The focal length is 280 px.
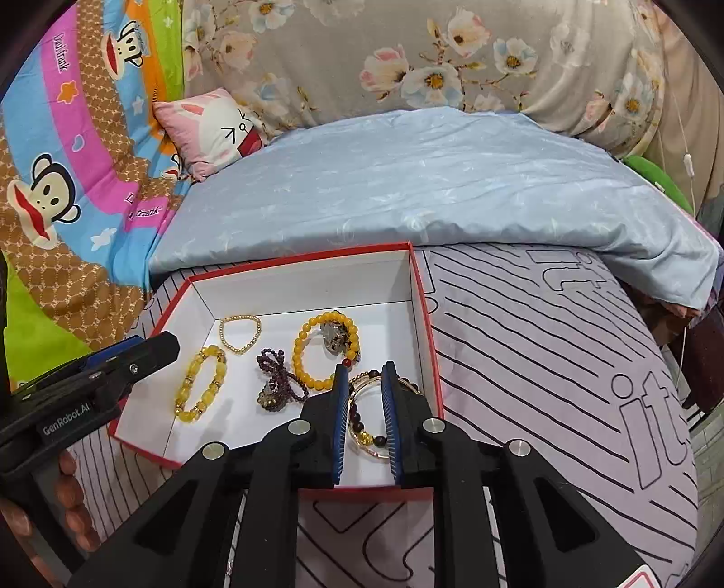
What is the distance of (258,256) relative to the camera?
0.353 m

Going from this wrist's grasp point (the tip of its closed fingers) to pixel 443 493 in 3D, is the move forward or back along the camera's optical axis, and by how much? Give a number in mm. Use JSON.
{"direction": "back", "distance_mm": 77}

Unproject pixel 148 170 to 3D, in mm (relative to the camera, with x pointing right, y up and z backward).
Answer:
(-583, 364, -528)

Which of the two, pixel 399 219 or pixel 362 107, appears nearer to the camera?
pixel 399 219

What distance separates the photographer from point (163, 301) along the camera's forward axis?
0.346 m

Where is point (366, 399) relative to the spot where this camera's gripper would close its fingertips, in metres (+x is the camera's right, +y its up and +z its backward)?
(0.001, -0.034, -0.071)

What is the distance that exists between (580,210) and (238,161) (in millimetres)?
942

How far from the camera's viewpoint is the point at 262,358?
23.1cm

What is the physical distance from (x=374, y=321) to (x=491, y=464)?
0.196 meters

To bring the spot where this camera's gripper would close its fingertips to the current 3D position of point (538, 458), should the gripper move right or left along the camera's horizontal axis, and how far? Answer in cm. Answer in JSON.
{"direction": "right", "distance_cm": 4.7}

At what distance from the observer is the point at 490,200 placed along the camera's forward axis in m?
0.335

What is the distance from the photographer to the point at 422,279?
285mm

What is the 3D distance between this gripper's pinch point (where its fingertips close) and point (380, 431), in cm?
7.2

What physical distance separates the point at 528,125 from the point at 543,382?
989mm

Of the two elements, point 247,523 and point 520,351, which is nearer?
point 247,523

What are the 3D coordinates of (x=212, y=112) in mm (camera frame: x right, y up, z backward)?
(-505, 643, -674)

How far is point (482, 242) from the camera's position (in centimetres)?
31.7

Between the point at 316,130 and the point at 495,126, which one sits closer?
the point at 495,126

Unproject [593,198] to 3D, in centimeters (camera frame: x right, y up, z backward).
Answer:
(39.1, 18.0, -33.2)

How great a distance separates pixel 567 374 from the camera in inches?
6.92

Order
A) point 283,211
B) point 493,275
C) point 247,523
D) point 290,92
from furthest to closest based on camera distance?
point 290,92 > point 283,211 > point 493,275 > point 247,523

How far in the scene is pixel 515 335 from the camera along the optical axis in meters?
0.215

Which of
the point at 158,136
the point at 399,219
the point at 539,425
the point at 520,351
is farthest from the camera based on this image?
the point at 158,136

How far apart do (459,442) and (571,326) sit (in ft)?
0.708

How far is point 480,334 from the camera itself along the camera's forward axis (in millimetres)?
224

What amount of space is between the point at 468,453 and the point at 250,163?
0.863 m

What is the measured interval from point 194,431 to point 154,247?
0.385 meters
